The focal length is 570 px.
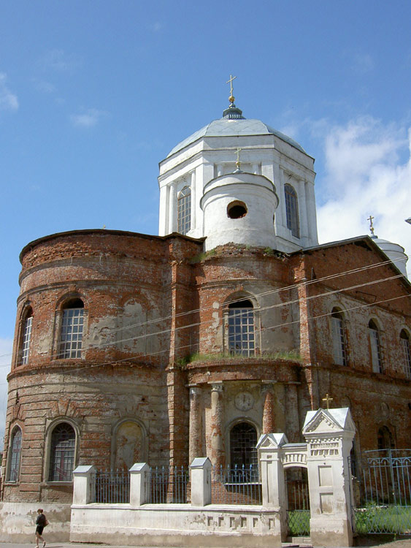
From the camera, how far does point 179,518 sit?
513 inches

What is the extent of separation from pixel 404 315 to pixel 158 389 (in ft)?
39.0

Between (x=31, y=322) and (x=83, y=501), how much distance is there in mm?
6810

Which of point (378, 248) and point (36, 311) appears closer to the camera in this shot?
point (36, 311)

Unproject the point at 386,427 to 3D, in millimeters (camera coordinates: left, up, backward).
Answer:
(-6613, -5586, -20656)

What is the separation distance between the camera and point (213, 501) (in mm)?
15867

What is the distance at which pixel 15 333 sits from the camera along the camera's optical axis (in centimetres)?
1983

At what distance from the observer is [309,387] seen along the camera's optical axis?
17.4m

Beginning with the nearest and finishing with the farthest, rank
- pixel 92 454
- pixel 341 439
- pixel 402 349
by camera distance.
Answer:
pixel 341 439
pixel 92 454
pixel 402 349

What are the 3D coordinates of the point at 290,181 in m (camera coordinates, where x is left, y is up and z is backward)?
(-3.82, 4.16, -25.48)

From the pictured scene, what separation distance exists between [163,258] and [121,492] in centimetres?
773

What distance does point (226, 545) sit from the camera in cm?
1227

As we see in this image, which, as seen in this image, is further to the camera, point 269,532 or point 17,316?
point 17,316

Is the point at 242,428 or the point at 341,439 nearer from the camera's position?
the point at 341,439

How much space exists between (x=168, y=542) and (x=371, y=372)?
415 inches

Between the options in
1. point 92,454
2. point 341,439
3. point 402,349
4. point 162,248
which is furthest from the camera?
point 402,349

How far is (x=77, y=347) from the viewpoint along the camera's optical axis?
59.4 feet

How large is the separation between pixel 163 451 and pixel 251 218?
27.1 ft

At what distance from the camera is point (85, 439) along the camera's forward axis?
16.8m

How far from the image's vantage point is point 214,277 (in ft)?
61.9

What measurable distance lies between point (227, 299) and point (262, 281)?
51.1 inches

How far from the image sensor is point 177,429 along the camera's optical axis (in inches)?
683

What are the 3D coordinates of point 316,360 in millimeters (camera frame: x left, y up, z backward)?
(-3507, -2734, -17875)
